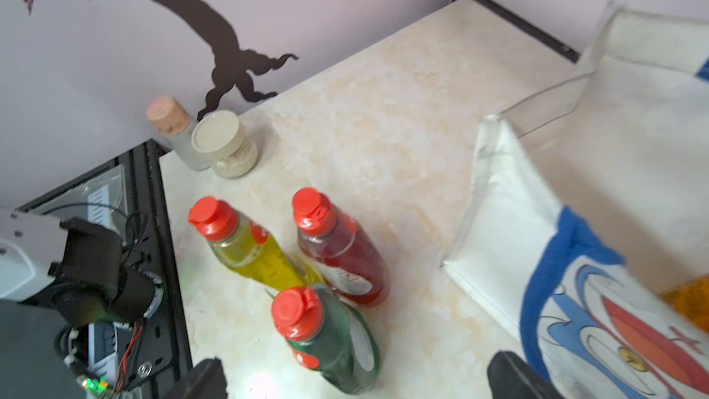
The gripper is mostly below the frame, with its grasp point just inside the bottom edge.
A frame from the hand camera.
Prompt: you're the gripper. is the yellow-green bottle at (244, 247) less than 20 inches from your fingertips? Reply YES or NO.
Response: YES

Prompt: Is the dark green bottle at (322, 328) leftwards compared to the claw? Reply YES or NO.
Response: YES

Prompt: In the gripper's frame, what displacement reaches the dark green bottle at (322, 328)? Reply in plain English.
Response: In the end effector's own frame, reaching the dark green bottle at (322, 328) takes a move of 1.0 inches to the left, 2.8 inches down and 3.2 inches forward.

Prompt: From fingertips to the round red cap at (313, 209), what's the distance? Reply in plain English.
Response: The gap between the jaw tips and the round red cap at (313, 209) is about 5.1 inches.

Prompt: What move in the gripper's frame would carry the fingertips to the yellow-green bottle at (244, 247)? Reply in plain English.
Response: In the gripper's frame, the offset from the fingertips to the yellow-green bottle at (244, 247) is 3.8 inches to the left, 2.3 inches down and 5.8 inches forward.

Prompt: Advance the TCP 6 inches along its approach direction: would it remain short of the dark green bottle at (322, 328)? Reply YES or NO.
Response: NO

